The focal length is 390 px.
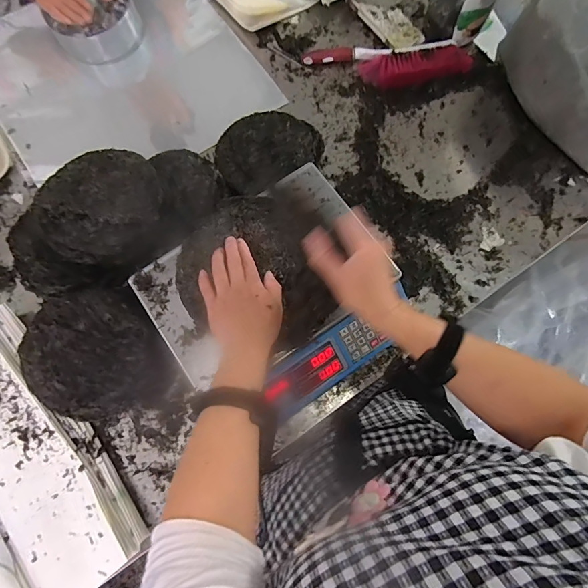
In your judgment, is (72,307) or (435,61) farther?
(435,61)

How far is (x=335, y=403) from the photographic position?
715 millimetres

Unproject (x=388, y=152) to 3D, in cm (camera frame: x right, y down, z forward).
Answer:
(20.7, -30.9, 85.0)

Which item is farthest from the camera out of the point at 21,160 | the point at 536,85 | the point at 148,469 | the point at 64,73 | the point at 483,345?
the point at 64,73

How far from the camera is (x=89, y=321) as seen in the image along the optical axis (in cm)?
61.6

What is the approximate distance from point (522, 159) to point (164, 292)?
0.79 m

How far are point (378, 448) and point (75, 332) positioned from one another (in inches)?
19.35

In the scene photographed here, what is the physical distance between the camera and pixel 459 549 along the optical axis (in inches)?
7.61

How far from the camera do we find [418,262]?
77.1cm

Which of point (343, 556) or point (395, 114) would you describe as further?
point (395, 114)

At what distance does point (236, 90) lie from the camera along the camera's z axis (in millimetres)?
949

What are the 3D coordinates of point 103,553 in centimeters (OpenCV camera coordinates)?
(-31.0, 42.2, 63.2)

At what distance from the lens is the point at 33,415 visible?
0.68 meters

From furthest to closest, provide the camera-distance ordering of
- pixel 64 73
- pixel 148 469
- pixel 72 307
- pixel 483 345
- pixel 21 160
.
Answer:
pixel 64 73 → pixel 21 160 → pixel 148 469 → pixel 72 307 → pixel 483 345

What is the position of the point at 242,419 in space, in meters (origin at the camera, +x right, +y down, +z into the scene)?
(-0.049, 0.119, 0.370)

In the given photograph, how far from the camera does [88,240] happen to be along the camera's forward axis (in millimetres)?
662

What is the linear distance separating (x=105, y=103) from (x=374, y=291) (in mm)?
843

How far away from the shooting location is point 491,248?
2.611ft

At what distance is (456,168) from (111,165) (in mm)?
692

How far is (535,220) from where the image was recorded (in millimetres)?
814

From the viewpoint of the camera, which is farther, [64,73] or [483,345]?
[64,73]

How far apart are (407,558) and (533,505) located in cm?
7.7

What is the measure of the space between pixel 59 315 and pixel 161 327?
0.619ft
